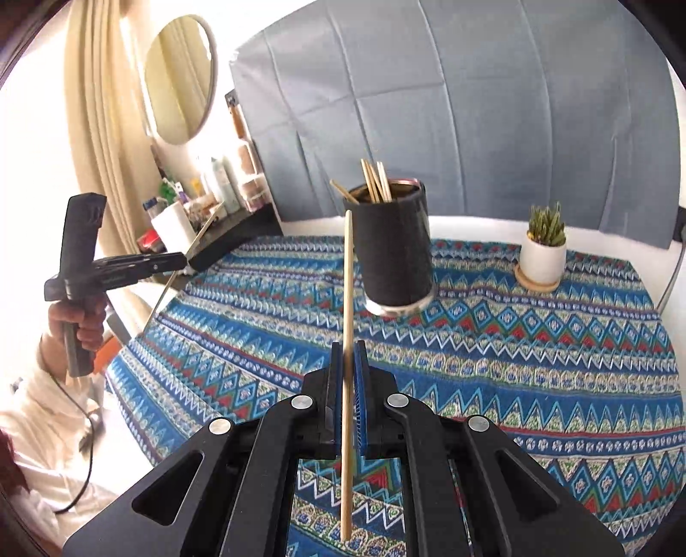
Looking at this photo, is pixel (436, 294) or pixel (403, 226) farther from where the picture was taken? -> pixel (436, 294)
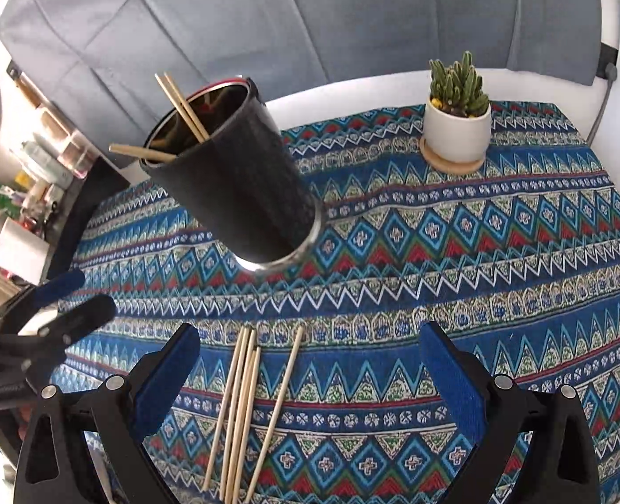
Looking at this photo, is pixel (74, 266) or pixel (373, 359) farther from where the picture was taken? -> pixel (74, 266)
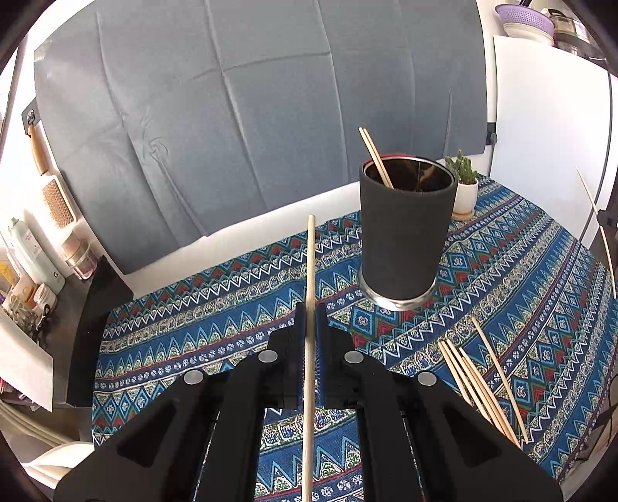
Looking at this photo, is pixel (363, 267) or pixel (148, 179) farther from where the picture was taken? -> pixel (148, 179)
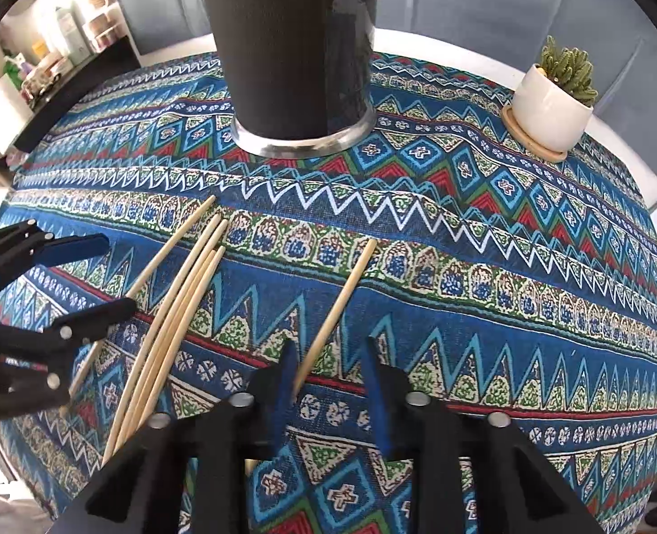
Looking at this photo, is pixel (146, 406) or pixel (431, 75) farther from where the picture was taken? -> pixel (431, 75)
